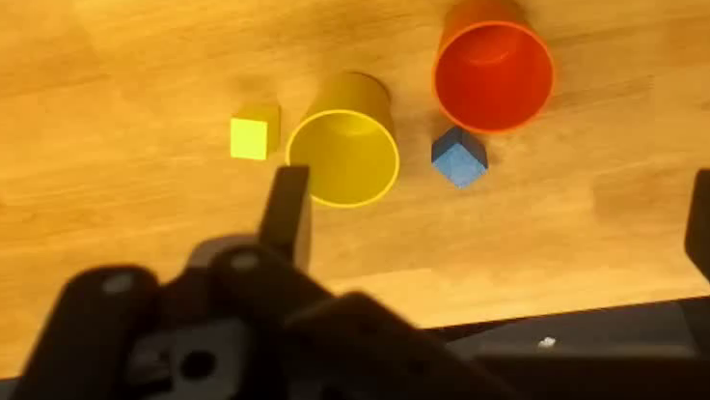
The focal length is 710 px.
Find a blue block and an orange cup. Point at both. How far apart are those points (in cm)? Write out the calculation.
Blue block: at (460, 157), depth ≈ 53.4 cm
Orange cup: at (495, 77), depth ≈ 50.6 cm
Offset in the image plane ≈ 6.2 cm
Depth offset = 53.4 − 50.6 = 2.8 cm
Straight-line distance = √(offset in the image plane² + depth offset²) = √(6.2² + 2.8²) = 6.8 cm
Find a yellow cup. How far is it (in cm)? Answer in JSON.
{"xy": [347, 158], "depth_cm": 53.4}
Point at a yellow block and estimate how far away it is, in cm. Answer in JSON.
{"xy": [254, 132], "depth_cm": 53.6}
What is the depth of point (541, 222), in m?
0.592
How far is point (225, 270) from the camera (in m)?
0.113
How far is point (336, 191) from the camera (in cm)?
50.5
